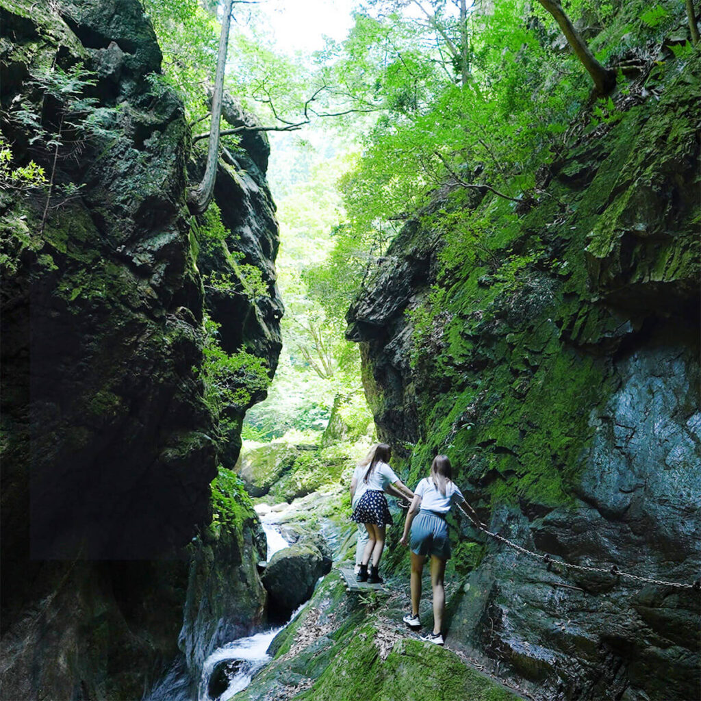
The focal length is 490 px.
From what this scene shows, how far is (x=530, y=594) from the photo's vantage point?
5.39 metres

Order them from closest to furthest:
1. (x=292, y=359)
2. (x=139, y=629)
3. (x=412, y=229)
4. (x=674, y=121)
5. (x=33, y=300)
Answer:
1. (x=674, y=121)
2. (x=33, y=300)
3. (x=139, y=629)
4. (x=412, y=229)
5. (x=292, y=359)

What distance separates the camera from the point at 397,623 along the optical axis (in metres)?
6.03

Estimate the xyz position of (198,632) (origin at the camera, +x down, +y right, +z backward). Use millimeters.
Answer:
(5602, -3029, -9727)

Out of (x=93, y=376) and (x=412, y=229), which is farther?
(x=412, y=229)

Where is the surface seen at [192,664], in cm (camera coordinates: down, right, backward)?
(588, -297, -916)

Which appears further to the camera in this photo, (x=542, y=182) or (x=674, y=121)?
(x=542, y=182)

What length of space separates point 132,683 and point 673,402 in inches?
341

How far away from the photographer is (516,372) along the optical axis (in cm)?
782

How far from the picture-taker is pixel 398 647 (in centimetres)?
506

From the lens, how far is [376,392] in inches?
627

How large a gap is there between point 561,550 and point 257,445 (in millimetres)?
24344

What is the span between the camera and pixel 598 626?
4594 mm

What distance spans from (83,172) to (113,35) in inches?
123

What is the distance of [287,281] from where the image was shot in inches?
1088

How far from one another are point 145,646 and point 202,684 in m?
2.36

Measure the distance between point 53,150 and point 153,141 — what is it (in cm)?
172

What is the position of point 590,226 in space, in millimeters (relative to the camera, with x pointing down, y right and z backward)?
(-1878, 3627, -7395)

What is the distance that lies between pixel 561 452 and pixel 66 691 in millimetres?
7324

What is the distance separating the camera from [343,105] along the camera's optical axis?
1791 cm

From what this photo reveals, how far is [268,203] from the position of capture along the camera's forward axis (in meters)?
17.6

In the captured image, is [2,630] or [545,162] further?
[545,162]

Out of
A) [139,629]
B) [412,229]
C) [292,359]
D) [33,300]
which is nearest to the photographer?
[33,300]
